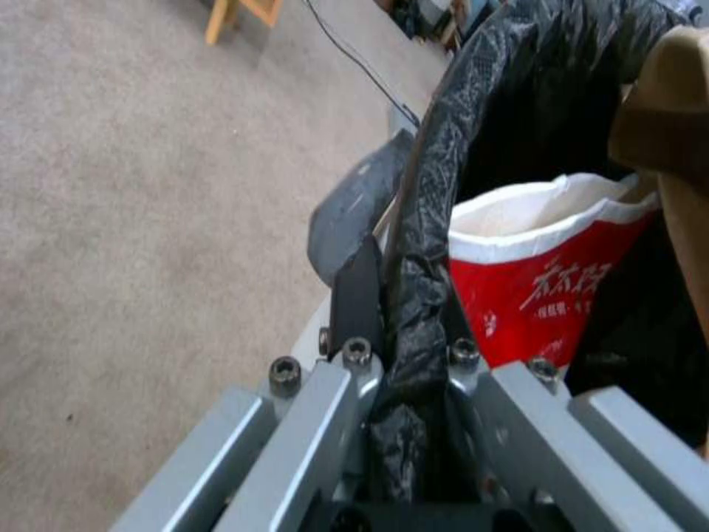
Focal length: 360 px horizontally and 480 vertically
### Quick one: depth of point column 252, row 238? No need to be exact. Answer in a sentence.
The z-distance from the camera to point column 252, row 238 is 802 mm.

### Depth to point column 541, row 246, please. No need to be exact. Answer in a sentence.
In this image, the depth of point column 541, row 246 is roughly 120 mm.

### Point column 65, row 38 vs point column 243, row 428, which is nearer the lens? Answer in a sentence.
Between point column 65, row 38 and point column 243, row 428, the one that comes first in depth is point column 243, row 428.

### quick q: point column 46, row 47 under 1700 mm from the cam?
yes

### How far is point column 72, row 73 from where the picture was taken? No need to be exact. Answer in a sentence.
Measured from the camera, point column 72, row 73 is 719 mm away.

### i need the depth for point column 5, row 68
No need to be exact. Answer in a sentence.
The distance from the camera to point column 5, row 68 comes out to 638 mm.

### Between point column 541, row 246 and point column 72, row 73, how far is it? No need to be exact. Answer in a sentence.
A straight line from point column 72, row 73 to point column 541, row 246 would be 922 mm long.

